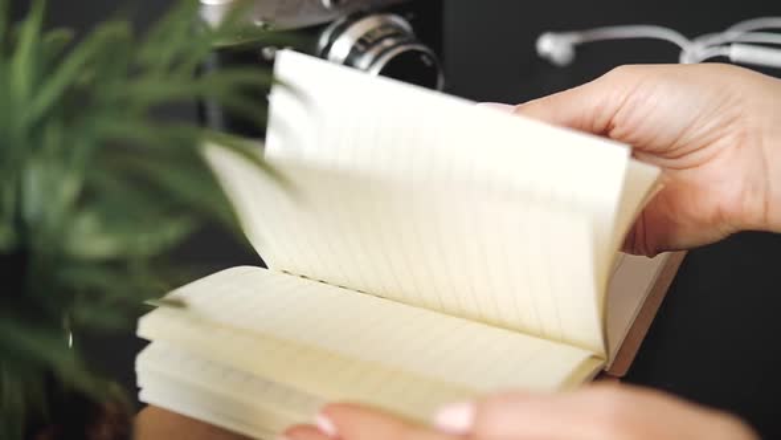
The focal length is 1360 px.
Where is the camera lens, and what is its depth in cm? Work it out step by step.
Pixel: (381, 48)
Endpoints: (324, 29), (441, 69)
Size in the image = √((441 − 324)² + (69 − 29)²) = 124 px
Real size ≈ 5.5 cm
Depth = focal length × real size / size in the image = 1360 × 5.5 / 124 = 60.3 cm
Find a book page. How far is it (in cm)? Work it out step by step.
Pixel: (356, 343)
Endpoints: (146, 316), (583, 379)
Size in the image = √((583 − 146)² + (379 − 316)²) = 442 px
Real size ≈ 12.7 cm
Depth = focal length × real size / size in the image = 1360 × 12.7 / 442 = 39.1 cm
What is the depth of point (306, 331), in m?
0.40
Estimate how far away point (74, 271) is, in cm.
31.7
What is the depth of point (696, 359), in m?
0.47
